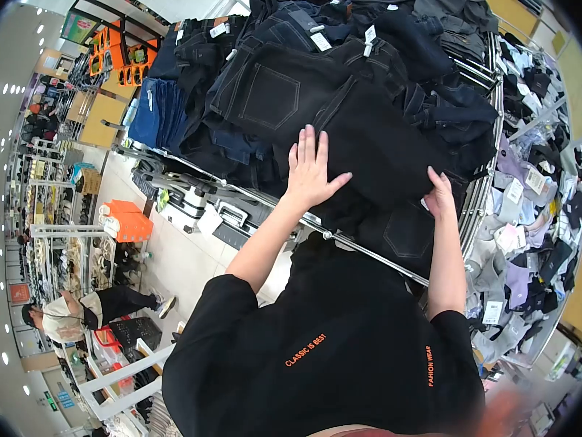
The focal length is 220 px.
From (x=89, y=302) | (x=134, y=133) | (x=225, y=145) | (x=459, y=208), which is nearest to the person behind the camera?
(x=459, y=208)

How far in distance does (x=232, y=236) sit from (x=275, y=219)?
628 millimetres

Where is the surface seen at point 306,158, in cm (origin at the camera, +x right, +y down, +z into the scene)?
(3.3, -12.8, 46.6)

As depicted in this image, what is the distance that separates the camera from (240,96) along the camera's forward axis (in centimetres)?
52.1

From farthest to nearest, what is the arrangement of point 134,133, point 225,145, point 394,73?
1. point 134,133
2. point 225,145
3. point 394,73

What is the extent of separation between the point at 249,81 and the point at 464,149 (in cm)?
66.1

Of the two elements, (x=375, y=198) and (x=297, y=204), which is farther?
(x=375, y=198)

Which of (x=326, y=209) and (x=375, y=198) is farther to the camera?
(x=326, y=209)

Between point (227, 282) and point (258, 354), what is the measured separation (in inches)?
8.20

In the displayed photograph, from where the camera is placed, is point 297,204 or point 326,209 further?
point 326,209

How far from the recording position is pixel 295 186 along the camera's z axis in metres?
0.459

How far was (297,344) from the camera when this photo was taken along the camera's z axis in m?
0.217

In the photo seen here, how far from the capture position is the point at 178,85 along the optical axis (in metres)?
0.761

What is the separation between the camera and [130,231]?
1.762 meters

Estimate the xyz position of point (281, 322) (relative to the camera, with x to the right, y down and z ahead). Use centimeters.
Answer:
(-1.1, 12.4, 24.8)

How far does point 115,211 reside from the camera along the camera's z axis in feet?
6.146

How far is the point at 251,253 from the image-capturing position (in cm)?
42.5

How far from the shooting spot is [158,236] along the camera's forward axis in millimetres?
2010

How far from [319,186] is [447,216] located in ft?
1.029

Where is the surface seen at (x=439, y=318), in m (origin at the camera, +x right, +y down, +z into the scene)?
(0.286, 0.190, 0.329)

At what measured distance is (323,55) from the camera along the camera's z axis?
448 millimetres

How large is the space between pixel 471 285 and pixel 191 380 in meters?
0.773

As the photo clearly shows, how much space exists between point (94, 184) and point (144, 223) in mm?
1851
